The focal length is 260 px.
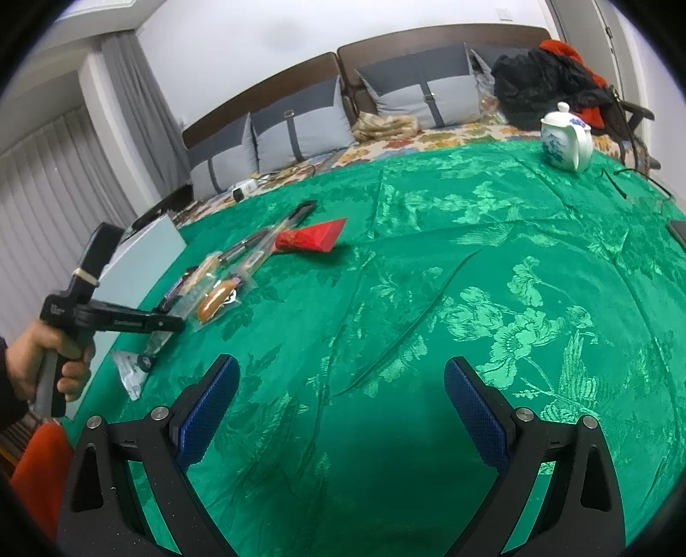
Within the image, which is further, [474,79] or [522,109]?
[474,79]

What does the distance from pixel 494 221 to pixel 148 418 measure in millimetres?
303

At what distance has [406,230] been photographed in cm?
27.7

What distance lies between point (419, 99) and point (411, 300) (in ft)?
3.929

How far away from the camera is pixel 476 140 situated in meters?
0.720

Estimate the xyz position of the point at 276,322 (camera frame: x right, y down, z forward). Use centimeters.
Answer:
(-5.7, 3.6, 23.5)

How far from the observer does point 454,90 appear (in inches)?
35.16

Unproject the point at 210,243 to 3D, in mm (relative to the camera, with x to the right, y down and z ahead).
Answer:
(-271, -85, 505)

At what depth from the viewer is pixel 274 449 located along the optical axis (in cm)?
14.0

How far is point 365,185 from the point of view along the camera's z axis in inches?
16.99

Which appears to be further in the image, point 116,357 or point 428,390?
point 116,357

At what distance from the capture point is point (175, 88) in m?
1.317

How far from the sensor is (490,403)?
0.071m

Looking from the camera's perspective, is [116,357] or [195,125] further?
[195,125]

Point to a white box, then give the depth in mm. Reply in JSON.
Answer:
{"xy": [142, 257], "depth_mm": 434}

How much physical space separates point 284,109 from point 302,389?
1442mm

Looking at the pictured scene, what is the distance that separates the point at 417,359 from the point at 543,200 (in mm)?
251

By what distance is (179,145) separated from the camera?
1558 millimetres
